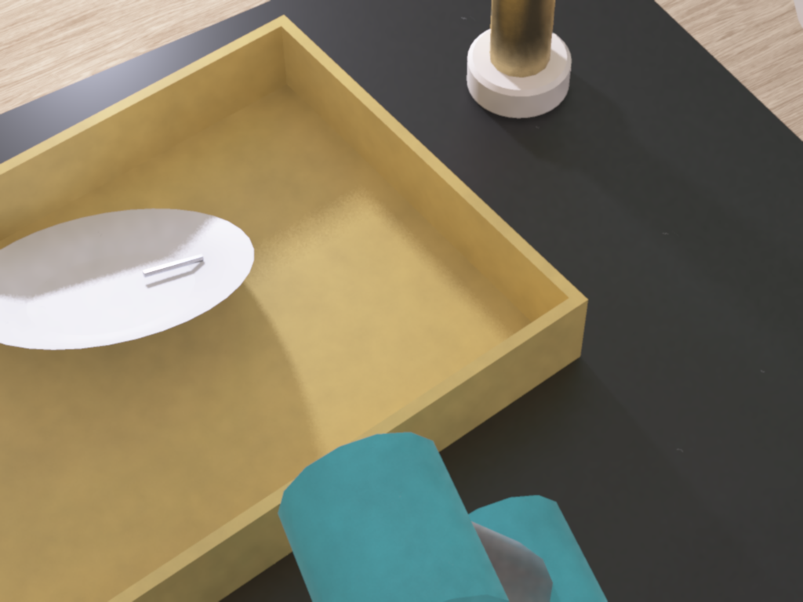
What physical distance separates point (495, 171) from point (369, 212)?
0.12 metres

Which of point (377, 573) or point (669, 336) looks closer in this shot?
point (377, 573)

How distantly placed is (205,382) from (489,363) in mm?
234

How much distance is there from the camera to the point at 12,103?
7.932ft

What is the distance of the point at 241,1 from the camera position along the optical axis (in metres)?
2.55

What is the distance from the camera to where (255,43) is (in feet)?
4.54

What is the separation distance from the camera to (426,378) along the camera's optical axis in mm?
1252

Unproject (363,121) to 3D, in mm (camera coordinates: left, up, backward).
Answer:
(32, 153, -1351)

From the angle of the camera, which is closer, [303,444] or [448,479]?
[448,479]

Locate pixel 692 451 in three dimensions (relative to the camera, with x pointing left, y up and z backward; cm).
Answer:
(-22.2, -11.5, -121.2)

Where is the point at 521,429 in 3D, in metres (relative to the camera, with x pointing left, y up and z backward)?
(-0.093, -0.100, -1.225)

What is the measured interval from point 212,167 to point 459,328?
0.904 ft

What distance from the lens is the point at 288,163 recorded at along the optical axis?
1.39 m

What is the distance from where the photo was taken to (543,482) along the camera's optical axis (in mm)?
1197

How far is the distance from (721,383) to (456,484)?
0.23m

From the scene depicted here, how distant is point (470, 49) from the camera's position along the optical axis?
1.43 metres

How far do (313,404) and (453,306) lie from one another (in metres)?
0.15

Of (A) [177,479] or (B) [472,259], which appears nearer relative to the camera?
(A) [177,479]

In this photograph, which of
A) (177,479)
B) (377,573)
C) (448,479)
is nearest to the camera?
(377,573)

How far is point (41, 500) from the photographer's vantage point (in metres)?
1.19

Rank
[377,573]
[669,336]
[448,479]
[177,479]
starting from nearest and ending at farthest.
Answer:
[377,573], [448,479], [177,479], [669,336]

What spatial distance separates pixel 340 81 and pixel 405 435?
0.54m

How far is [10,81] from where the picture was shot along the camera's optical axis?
2445 millimetres
